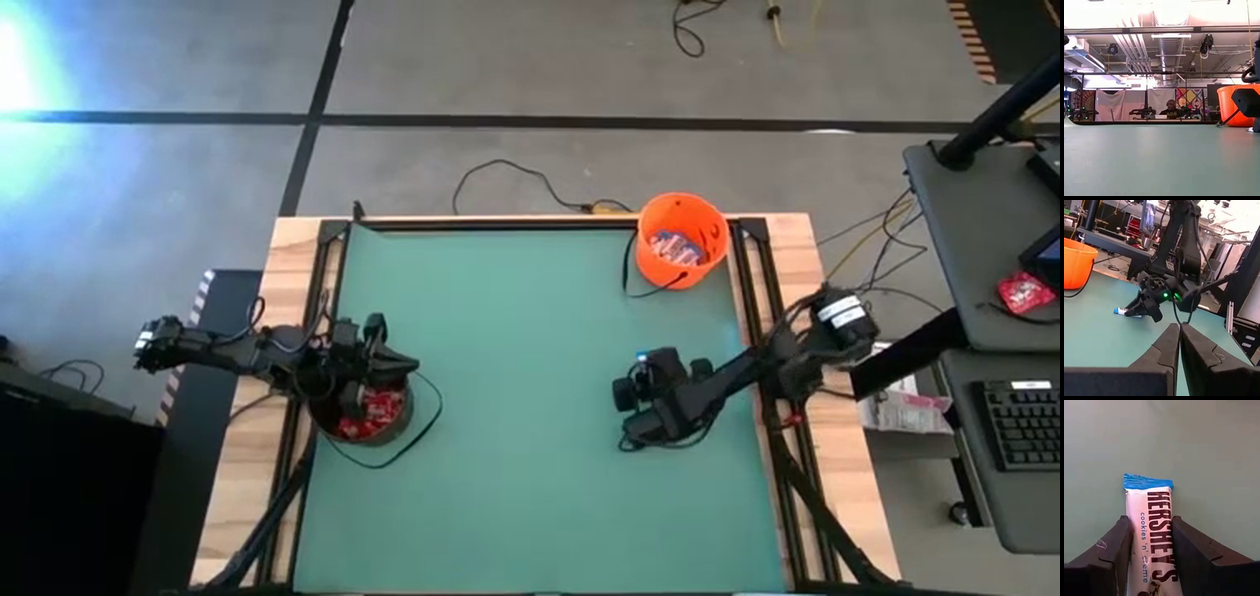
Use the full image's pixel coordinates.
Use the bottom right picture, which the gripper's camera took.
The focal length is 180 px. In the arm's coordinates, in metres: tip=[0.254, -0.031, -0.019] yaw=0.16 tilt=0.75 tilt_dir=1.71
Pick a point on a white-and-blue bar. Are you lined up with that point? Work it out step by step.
White-and-blue bar: pixel (1155, 538)
Going straight down, the gripper lands at: (1153, 528)
Gap right in the picture: about 0.000 m
Gap up in the picture: about -0.006 m
Picture right, in the arm's axes = (cos(yaw), sin(yaw)) = (cos(0.16), sin(0.16)) = (0.987, 0.159)
Picture up, in the arm's axes = (-sin(yaw), cos(yaw)) = (-0.159, 0.987)
Move = gap right * picture right + gap up * picture up = 0.000 * (0.987, 0.159) + (-0.006) * (-0.159, 0.987) = (0.001, -0.006) m
Goal = tip + move = (0.254, -0.031) + (0.001, -0.006) = (0.255, -0.037) m
Length of the move = sqrt(0.001^2 + (-0.006)^2) = 0.006 m
Lined up (within 0.02 m)? 0.006 < 0.02, so yes
